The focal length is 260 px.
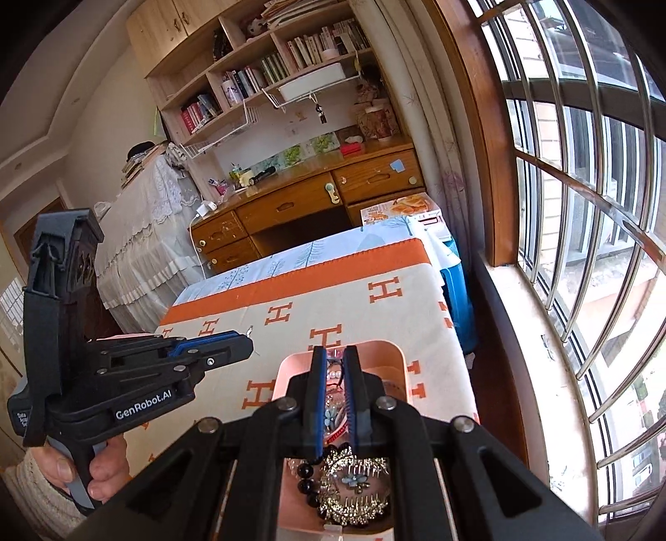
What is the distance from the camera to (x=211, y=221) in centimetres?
114.7

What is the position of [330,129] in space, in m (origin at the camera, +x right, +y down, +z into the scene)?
(-0.017, -0.906, 1.265)

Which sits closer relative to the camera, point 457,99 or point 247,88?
point 457,99

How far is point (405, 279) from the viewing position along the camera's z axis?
13.99 inches

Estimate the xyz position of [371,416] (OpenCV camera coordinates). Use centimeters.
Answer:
(1.3, 4.3, 7.6)

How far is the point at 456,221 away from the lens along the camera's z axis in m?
0.949

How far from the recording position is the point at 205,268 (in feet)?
4.554

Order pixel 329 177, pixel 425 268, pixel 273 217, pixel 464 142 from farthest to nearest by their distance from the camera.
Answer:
pixel 273 217, pixel 329 177, pixel 464 142, pixel 425 268

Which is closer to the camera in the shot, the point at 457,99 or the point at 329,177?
the point at 457,99

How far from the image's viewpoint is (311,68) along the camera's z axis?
0.839 meters

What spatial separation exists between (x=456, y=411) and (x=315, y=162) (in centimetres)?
118.2

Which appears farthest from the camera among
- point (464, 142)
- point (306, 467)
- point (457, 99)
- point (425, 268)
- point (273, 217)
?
point (273, 217)

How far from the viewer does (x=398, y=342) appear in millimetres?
279

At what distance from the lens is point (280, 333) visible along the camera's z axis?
370 millimetres

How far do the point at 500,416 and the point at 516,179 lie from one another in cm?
72.6

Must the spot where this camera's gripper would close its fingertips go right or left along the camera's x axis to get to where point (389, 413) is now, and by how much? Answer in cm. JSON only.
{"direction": "right", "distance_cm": 1.7}

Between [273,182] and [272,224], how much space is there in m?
0.214

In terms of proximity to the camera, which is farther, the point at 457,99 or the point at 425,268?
the point at 457,99

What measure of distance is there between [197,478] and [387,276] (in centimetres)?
35.8

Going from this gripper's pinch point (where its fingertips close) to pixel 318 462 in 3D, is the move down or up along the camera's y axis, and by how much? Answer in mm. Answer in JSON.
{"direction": "down", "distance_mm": 119}

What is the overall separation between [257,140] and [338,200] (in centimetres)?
82.0

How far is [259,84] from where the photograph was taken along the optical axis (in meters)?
1.017

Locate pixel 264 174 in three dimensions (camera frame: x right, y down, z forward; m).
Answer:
(-0.415, -0.675, 1.383)

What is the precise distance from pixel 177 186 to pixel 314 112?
902mm

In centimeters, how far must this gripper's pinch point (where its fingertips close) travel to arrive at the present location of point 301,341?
21.9

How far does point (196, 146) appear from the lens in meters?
1.201

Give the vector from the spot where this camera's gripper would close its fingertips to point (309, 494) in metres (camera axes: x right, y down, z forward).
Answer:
(-0.022, 0.143, 0.036)
